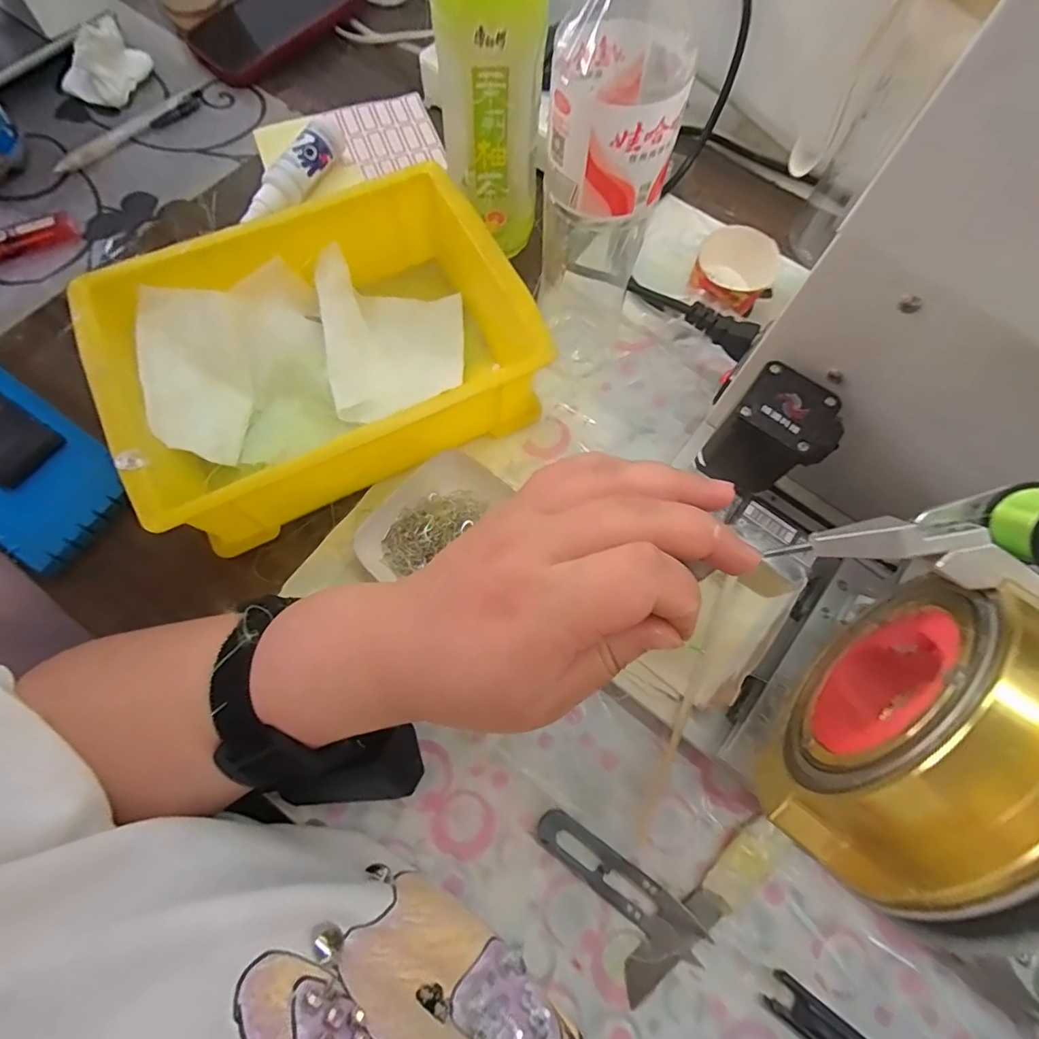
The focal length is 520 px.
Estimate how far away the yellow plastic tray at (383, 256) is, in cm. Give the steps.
Opposite edges: (106, 439), (527, 289)
Actual span: about 28.9 cm
Span in pixels = sqrt((527 - 106)^2 + (439 - 289)^2) = 447 px
Depth = focal length * actual span / span in pixels = 520 * 28.9 / 447 = 33.6 cm
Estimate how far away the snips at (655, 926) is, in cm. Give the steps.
Opposite edges: (544, 813), (690, 960)
Actual span: about 11.0 cm
Span in pixels = sqrt((690 - 544)^2 + (960 - 813)^2) = 207 px
Depth = focal length * actual span / span in pixels = 520 * 11.0 / 207 = 27.6 cm
